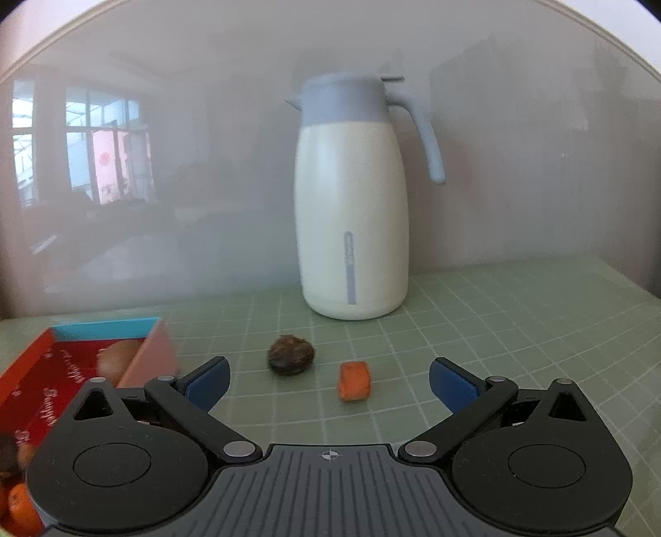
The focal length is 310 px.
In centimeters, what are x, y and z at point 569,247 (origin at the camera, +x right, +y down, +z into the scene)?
(47.7, -7.7, 47.8)

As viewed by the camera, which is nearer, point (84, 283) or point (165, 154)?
point (165, 154)

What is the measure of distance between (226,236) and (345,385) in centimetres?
29.7

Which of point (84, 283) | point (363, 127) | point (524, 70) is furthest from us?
point (84, 283)

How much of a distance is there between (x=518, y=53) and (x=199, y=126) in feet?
1.747

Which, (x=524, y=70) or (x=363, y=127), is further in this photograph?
(x=524, y=70)

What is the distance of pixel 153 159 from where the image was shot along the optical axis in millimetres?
370

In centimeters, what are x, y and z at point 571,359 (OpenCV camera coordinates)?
(23.9, 7.2, 23.1)

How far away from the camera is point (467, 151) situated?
15.90 inches

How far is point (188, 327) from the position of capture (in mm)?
354

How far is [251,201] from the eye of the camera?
0.409 metres

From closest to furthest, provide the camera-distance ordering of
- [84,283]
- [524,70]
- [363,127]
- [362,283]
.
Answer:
[363,127] → [362,283] → [524,70] → [84,283]

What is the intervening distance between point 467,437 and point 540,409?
0.027 meters

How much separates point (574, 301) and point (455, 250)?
207mm

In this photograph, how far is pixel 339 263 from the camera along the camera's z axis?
315 millimetres

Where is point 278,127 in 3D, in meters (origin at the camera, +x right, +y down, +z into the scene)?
(-0.070, -0.214, 0.374)

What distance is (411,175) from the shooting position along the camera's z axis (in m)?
0.411

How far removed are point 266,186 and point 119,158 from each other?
0.802 ft

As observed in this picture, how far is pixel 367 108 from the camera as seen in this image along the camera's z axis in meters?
0.271

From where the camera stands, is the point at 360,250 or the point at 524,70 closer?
the point at 360,250

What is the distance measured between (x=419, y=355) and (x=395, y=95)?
0.879 ft

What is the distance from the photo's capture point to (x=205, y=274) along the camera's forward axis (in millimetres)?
441

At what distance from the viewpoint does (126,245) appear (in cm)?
41.1
